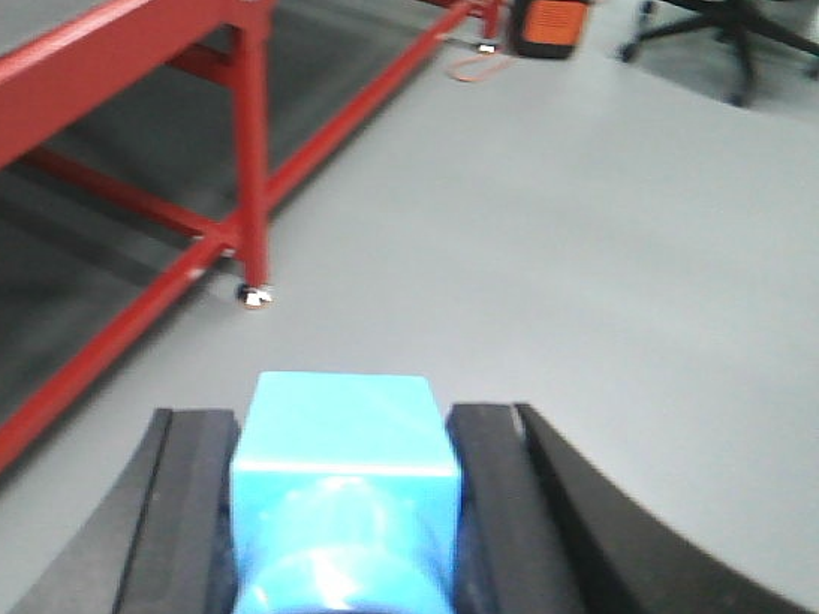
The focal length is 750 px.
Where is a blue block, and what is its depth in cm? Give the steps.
Location: (345, 470)
Edges: (231, 505), (458, 510)
Apparent span = sqrt((458 - 231)^2 + (510 - 505)^2) = 227 px
Real span ≈ 3.0 cm
Depth = focal length * real span / apparent span = 750 * 3.0 / 227 = 9.9 cm
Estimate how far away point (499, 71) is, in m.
2.338
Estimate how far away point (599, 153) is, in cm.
204.6
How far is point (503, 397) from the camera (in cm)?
124.1
